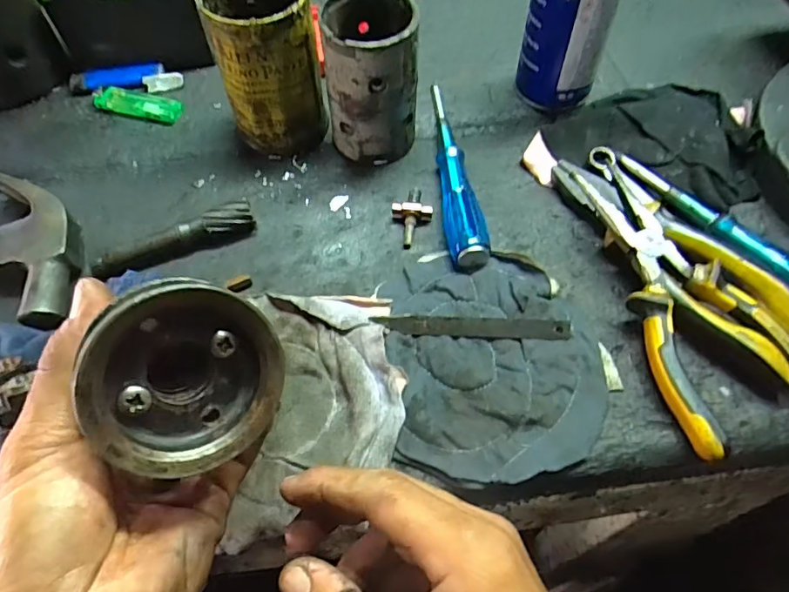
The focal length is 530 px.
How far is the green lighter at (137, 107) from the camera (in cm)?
45.6
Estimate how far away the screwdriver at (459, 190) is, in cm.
40.7
